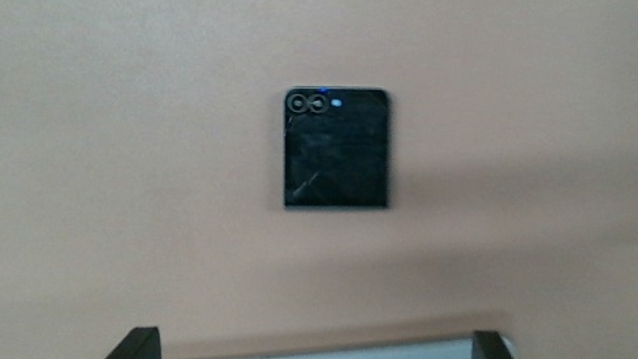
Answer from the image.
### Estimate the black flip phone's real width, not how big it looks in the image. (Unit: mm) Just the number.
72

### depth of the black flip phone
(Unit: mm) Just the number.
366

